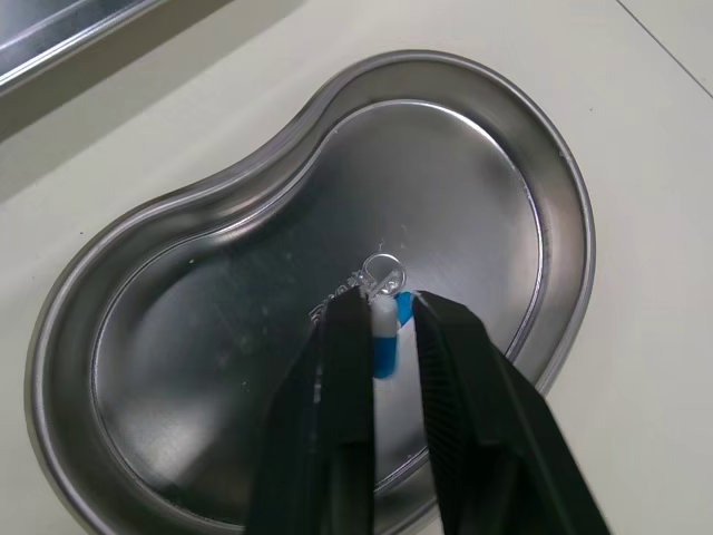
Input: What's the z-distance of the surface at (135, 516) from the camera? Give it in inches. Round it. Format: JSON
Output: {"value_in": 4}
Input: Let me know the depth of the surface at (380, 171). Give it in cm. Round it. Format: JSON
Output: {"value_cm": 15}
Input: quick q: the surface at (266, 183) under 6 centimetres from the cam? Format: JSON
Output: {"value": false}
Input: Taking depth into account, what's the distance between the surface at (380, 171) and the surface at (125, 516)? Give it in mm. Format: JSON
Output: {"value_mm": 124}
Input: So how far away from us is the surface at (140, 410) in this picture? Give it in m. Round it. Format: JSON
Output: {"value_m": 0.12}
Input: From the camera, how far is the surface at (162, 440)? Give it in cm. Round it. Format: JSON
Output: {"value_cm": 12}
